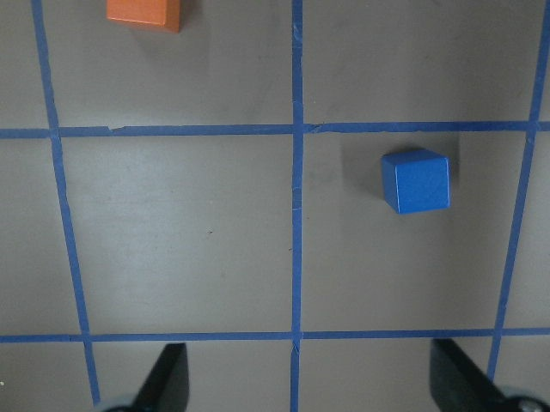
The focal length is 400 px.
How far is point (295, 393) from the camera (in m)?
0.492
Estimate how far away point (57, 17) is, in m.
0.374
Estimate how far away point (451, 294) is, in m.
0.456
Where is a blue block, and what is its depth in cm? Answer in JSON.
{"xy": [417, 176], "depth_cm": 36.5}
